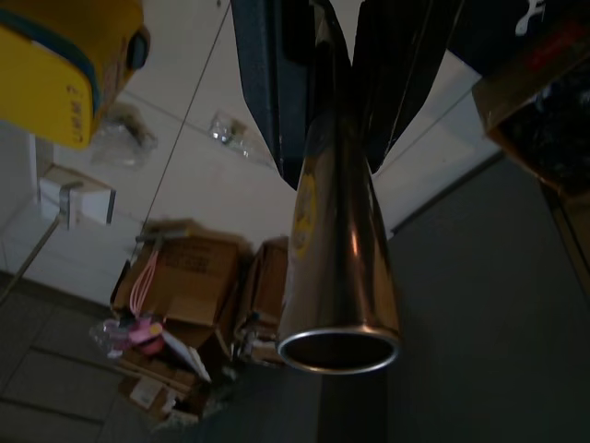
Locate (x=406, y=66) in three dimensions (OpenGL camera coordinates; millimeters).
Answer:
(20, 27, -66)

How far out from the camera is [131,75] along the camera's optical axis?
2.869 ft

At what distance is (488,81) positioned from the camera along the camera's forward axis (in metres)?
0.828

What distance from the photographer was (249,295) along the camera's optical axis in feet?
4.019

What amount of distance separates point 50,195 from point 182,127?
53.1 cm

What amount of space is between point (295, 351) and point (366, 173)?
0.112 ft

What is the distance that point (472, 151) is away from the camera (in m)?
0.966

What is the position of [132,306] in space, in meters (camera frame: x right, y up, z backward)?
(-0.488, -0.268, -1.116)

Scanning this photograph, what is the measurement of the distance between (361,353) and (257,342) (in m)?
1.225

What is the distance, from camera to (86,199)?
1190 millimetres

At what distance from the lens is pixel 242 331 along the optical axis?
3.969ft

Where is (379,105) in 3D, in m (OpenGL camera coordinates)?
(0.016, 0.021, -0.072)

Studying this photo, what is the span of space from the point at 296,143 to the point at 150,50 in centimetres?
93.1

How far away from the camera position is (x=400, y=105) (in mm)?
72

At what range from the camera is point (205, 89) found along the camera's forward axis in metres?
0.908

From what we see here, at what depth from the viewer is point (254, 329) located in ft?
3.980
